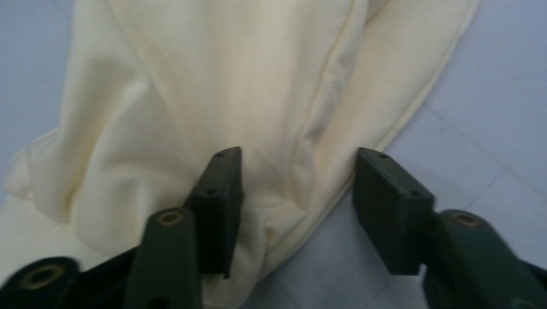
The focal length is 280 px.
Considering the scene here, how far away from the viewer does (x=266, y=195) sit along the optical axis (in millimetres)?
98

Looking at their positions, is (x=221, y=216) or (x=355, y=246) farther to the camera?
(x=355, y=246)

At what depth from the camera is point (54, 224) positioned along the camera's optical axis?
0.361 feet

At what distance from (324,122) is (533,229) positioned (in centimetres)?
8.5

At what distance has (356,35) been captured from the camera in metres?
0.098

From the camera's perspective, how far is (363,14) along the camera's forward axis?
3.86 inches

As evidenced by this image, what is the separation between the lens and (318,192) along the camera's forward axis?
95 millimetres

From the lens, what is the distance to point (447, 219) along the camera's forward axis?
64 millimetres

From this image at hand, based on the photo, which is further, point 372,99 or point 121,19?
point 121,19

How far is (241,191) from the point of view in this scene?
96 millimetres

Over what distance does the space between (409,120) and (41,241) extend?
15.6cm

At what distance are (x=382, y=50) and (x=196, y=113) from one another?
73 millimetres

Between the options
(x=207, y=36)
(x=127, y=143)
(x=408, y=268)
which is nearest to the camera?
(x=408, y=268)

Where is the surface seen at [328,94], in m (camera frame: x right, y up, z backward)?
(0.019, 0.021, -0.097)

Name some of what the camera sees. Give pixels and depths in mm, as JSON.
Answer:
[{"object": "cloth", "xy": [213, 84], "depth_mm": 110}]

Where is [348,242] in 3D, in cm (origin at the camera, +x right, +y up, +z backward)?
(3.0, -3.5, -11.0)

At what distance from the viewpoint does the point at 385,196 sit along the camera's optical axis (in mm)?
75
